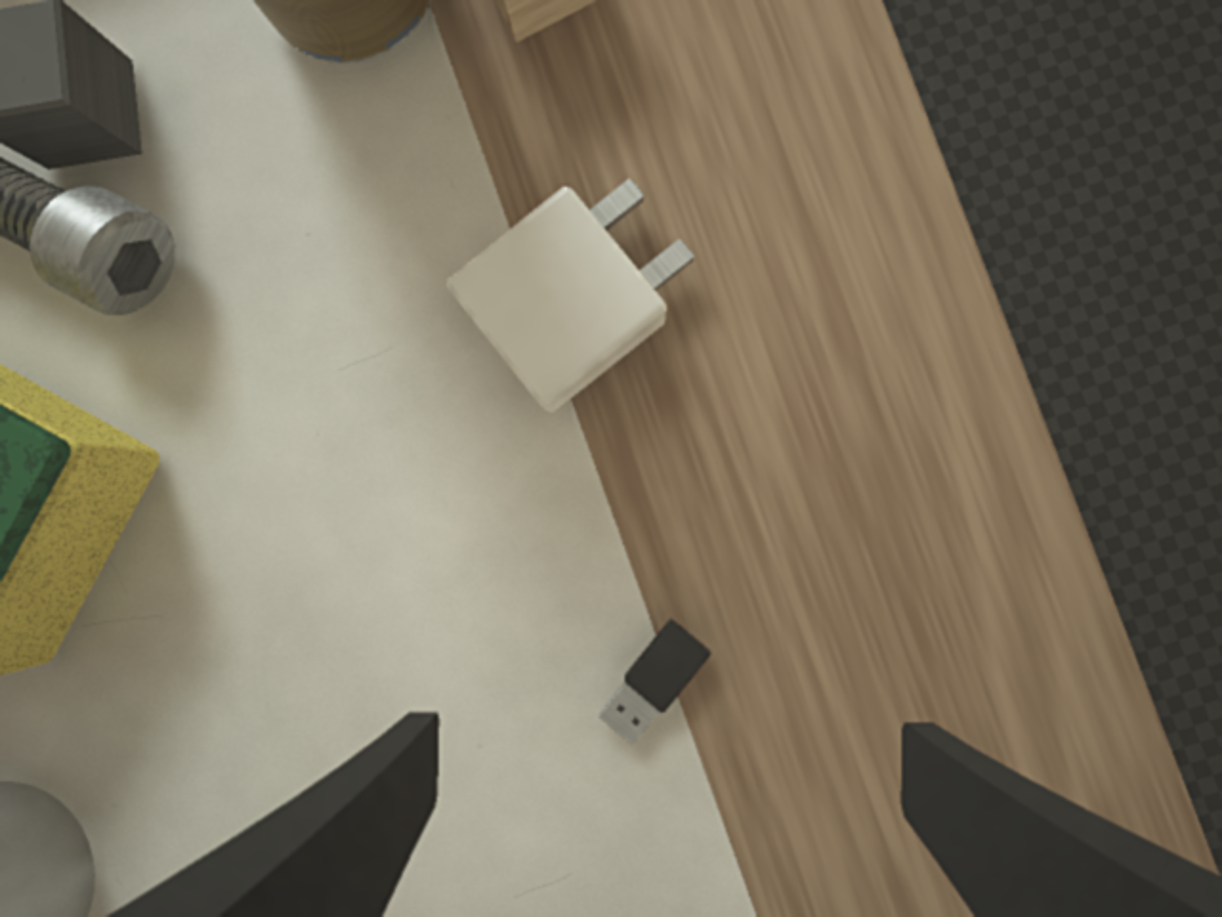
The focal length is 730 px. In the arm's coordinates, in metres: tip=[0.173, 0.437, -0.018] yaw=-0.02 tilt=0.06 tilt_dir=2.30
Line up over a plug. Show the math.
Plug: pixel (653, 681)
Going straight down, the gripper lands at: (664, 686)
Offset right in the image ≈ -0.003 m
Offset up in the image ≈ 0.001 m
Image right, in the arm's axes = (cos(yaw), sin(yaw)) = (cos(-0.02), sin(-0.02)) = (1.000, -0.020)
Image up, in the arm's axes = (-sin(yaw), cos(yaw)) = (0.020, 1.000)
Move = offset right · image right + offset up · image up = -0.003 · (1.000, -0.020) + 0.001 · (0.020, 1.000) = (-0.003, 0.001) m
New position = tip + move = (0.173, 0.437) + (-0.003, 0.001) = (0.170, 0.438) m
Distance to move = √((-0.003)² + 0.001²) = 0.003 m
Lined up already (within 0.02 m)? 0.003 < 0.02, so yes
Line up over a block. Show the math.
Block: pixel (63, 88)
Going straight down, the gripper lands at: (664, 686)
Offset right in the image ≈ -0.161 m
Offset up in the image ≈ 0.154 m
Image right, in the arm's axes = (cos(yaw), sin(yaw)) = (cos(-0.02), sin(-0.02)) = (1.000, -0.020)
Image up, in the arm's axes = (-sin(yaw), cos(yaw)) = (0.020, 1.000)
Move = offset right · image right + offset up · image up = -0.161 · (1.000, -0.020) + 0.154 · (0.020, 1.000) = (-0.158, 0.157) m
New position = tip + move = (0.173, 0.437) + (-0.158, 0.157) = (0.015, 0.594) m
Distance to move = √((-0.158)² + 0.157²) = 0.223 m
Lined up already (within 0.02 m)? 0.223 ≥ 0.02, so no
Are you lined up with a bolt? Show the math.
Bolt: pixel (86, 241)
Going straight down, the gripper lands at: (664, 686)
Offset right in the image ≈ -0.150 m
Offset up in the image ≈ 0.112 m
Image right, in the arm's axes = (cos(yaw), sin(yaw)) = (cos(-0.02), sin(-0.02)) = (1.000, -0.020)
Image up, in the arm's axes = (-sin(yaw), cos(yaw)) = (0.020, 1.000)
Move = offset right · image right + offset up · image up = -0.150 · (1.000, -0.020) + 0.112 · (0.020, 1.000) = (-0.148, 0.115) m
New position = tip + move = (0.173, 0.437) + (-0.148, 0.115) = (0.025, 0.552) m
Distance to move = √((-0.148)² + 0.115²) = 0.187 m
Lined up (within 0.02 m)? 0.187 ≥ 0.02, so no
